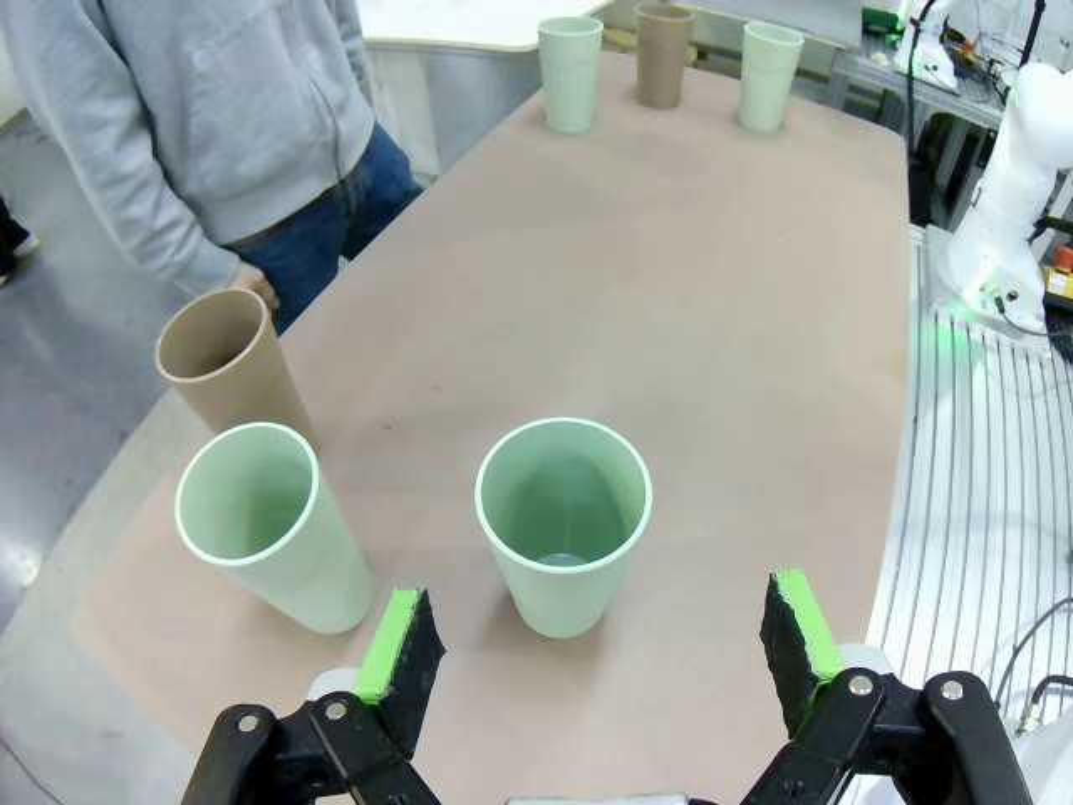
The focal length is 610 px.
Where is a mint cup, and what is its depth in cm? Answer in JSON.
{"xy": [564, 487], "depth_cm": 36.1}
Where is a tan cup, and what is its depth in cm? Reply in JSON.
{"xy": [213, 351], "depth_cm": 41.5}
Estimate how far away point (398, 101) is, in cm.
199.1
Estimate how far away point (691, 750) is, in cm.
35.7
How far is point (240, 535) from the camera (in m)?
0.349
